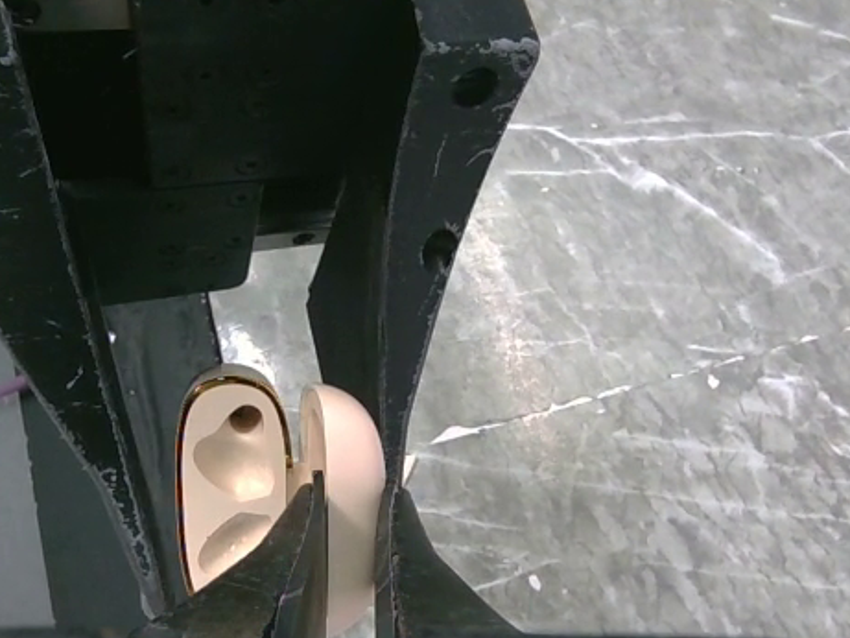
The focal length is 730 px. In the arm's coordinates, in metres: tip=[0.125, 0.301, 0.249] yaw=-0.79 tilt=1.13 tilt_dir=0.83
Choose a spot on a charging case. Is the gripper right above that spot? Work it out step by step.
Charging case: at (242, 474)
Going straight down, the gripper lands at: (422, 561)
Offset right in the picture ≈ -0.023 m
Offset up in the picture ≈ 0.006 m
Picture right, in the arm's axes = (cos(yaw), sin(yaw)) = (cos(-0.79), sin(-0.79)) = (0.704, -0.710)
Picture up, in the arm's axes = (-sin(yaw), cos(yaw)) = (0.710, 0.704)
Move = offset right × picture right + offset up × picture up = -0.023 × (0.704, -0.710) + 0.006 × (0.710, 0.704) = (-0.012, 0.021) m
Goal = tip + move = (0.125, 0.301) + (-0.012, 0.021) = (0.113, 0.322) m
Distance to move = √((-0.012)² + 0.021²) = 0.024 m
Lined up (within 0.02 m)? 0.024 ≥ 0.02, so no
